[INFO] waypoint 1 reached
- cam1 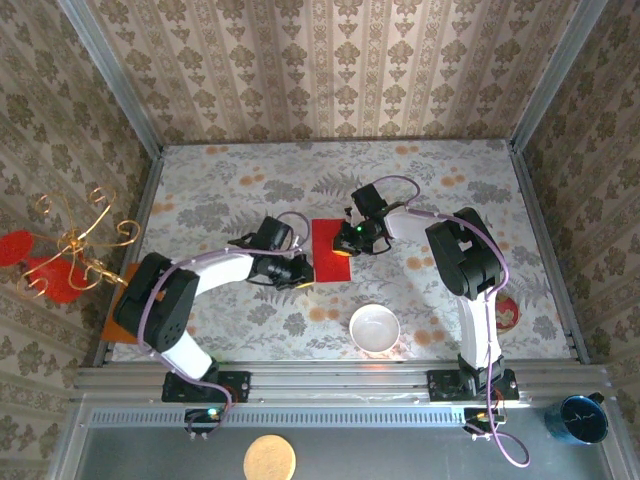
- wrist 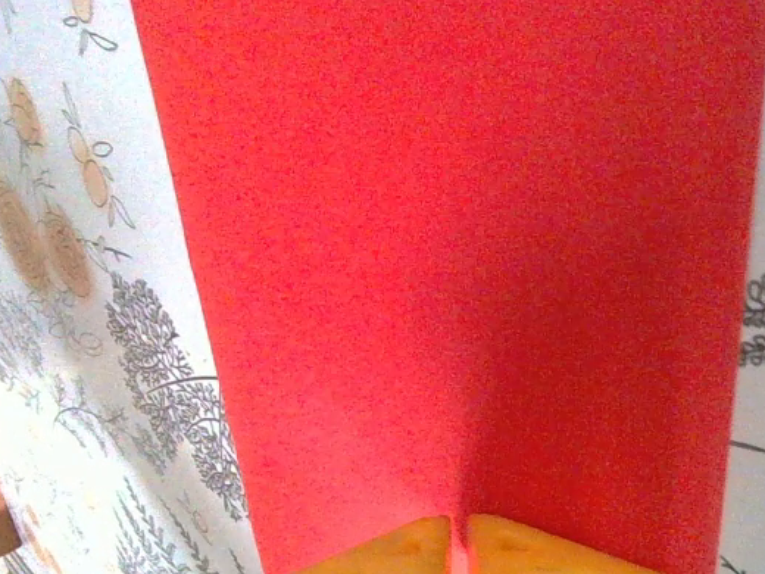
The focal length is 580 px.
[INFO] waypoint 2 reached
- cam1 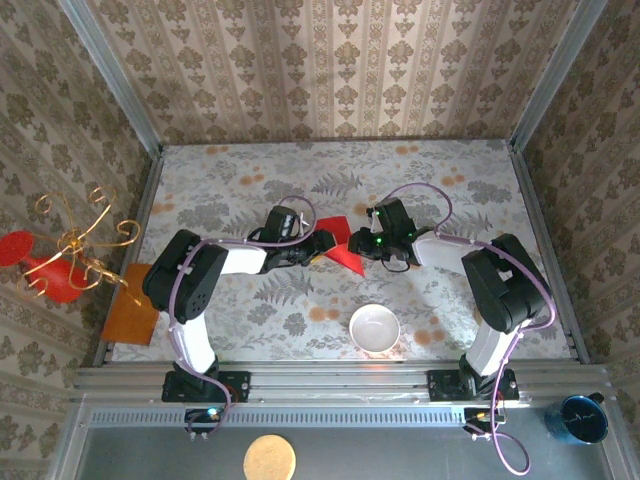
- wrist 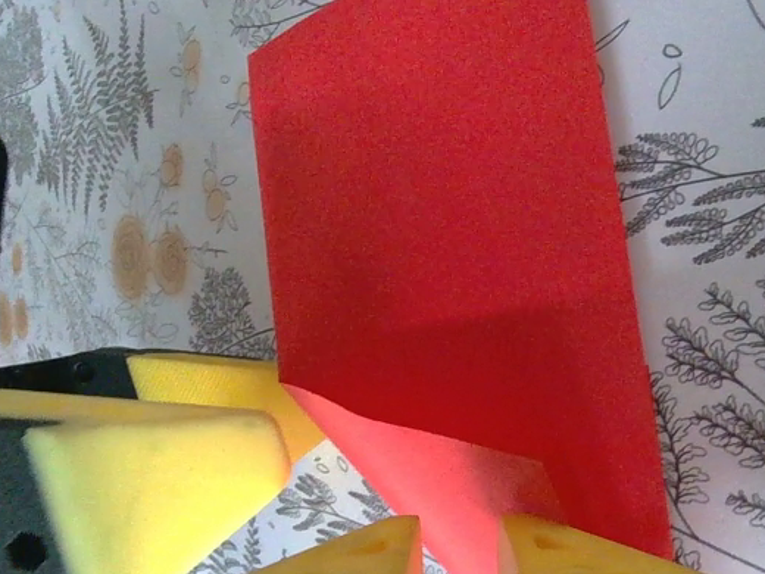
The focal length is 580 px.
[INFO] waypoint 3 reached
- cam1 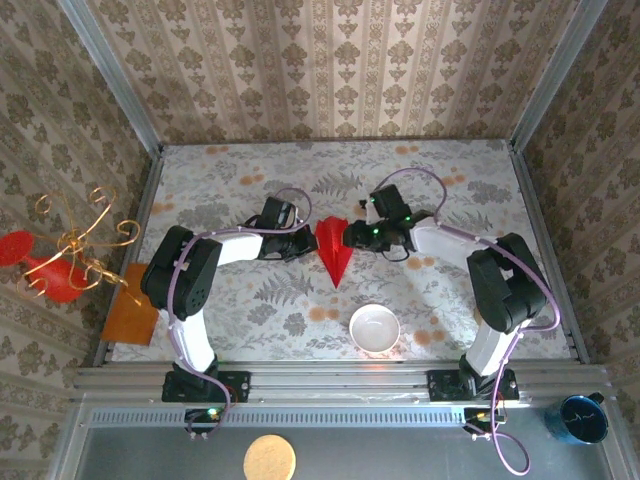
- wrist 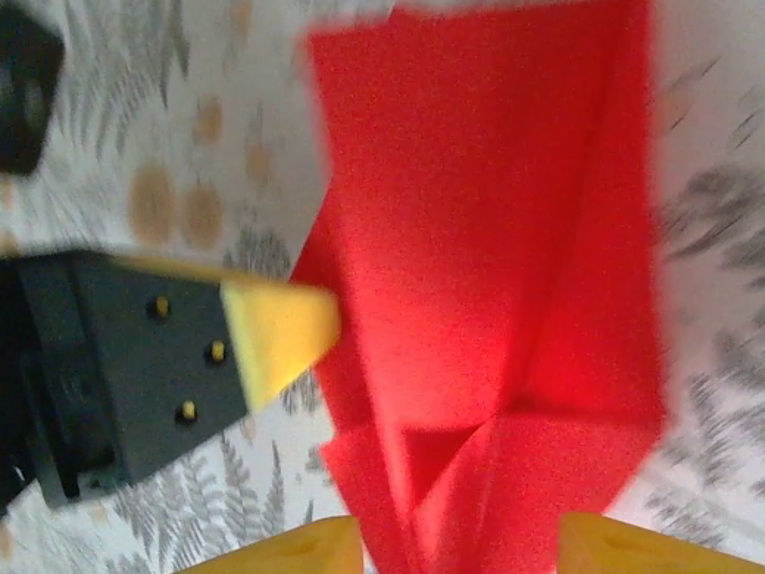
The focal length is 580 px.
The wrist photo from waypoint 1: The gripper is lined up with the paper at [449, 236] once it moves 2 millimetres left and 50 millimetres up.
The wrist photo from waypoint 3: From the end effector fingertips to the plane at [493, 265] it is 78 millimetres.
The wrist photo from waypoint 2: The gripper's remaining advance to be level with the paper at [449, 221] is 69 millimetres.
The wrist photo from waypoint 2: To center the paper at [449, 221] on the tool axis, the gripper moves 2 millimetres left and 35 millimetres up.
